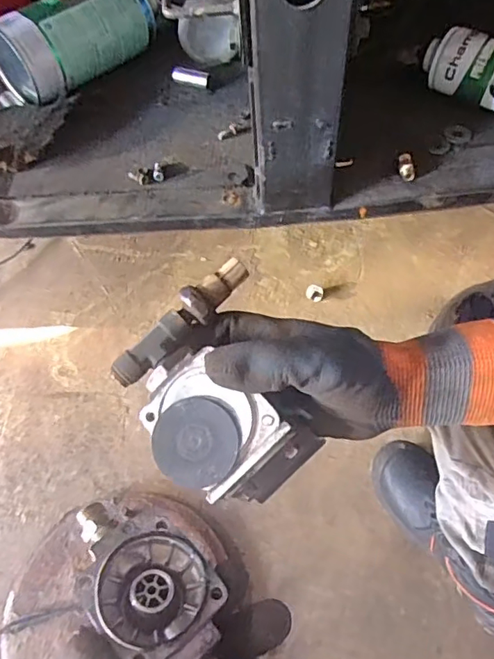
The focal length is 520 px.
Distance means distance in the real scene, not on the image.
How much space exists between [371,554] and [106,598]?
0.519 metres

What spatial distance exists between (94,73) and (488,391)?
55.8 centimetres

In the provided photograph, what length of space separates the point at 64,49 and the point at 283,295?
1.662 feet

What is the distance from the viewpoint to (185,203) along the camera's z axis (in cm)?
53.5

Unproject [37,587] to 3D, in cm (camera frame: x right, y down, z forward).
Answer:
(-27.7, 34.1, 67.7)

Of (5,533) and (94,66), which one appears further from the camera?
(5,533)

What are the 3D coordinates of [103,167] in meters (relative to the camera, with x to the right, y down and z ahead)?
(-0.153, -0.172, 0.566)

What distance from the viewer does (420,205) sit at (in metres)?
0.533

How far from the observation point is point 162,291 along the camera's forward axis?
3.126ft

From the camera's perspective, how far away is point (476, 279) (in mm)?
945

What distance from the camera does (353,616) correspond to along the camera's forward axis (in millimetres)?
654

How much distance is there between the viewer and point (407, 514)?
0.675 meters

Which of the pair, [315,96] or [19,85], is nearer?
[315,96]

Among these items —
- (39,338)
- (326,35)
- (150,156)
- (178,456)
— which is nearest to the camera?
(178,456)

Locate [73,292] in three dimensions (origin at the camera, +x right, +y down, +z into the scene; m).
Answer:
(-0.318, -0.067, 0.960)

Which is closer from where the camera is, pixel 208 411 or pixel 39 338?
pixel 208 411

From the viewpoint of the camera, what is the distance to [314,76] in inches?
15.48

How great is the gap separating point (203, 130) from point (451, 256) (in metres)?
0.582

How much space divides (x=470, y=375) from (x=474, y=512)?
0.868ft

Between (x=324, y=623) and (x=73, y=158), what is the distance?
0.636 metres

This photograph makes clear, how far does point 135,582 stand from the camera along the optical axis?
0.882 ft

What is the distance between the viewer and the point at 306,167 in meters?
0.472

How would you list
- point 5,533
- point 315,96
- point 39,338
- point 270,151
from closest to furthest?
point 315,96 < point 270,151 < point 5,533 < point 39,338
